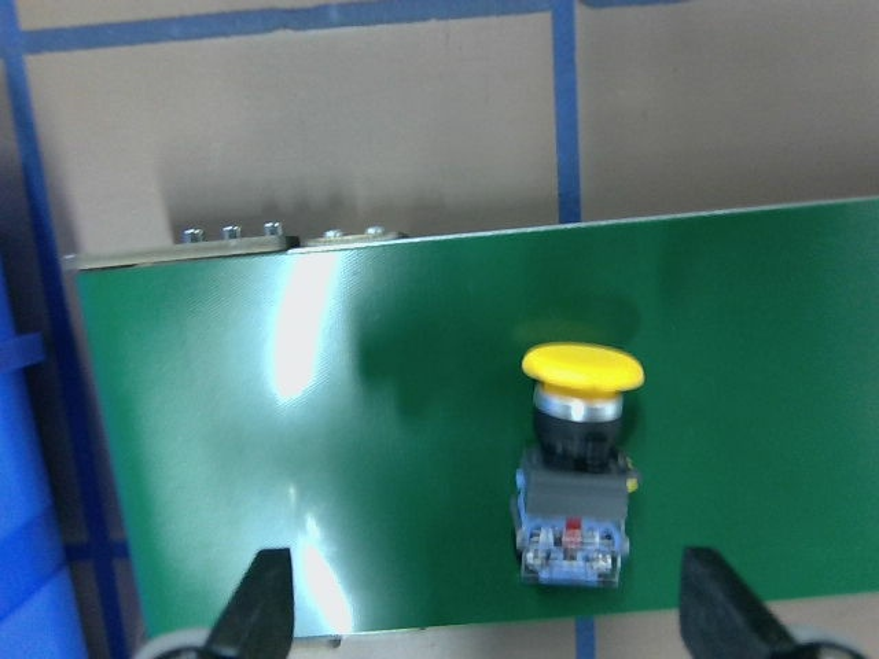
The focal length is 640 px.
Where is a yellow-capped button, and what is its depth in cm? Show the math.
Location: (572, 370)
Edge pixels: (523, 371), (643, 371)
Size in the image = 643 − 523 = 120 px
Real size ≈ 4.1 cm
Depth = focal length × real size ÷ size in the image = 640 × 4.1 ÷ 120 = 21.9 cm
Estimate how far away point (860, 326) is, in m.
0.232
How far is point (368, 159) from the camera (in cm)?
29.1
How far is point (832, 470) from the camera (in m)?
0.240
